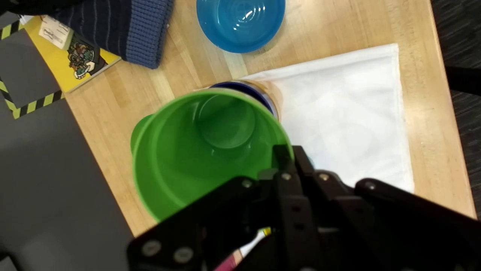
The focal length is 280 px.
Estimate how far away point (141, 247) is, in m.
0.08
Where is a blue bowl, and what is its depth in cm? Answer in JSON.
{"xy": [241, 26], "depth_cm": 42.0}
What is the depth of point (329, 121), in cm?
43.2
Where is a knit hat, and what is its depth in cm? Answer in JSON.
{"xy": [146, 34], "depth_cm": 41.6}
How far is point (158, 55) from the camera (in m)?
0.44
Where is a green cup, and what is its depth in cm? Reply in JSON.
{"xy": [210, 158], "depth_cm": 26.2}
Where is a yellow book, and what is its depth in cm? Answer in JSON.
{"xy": [48, 49], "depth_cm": 48.8}
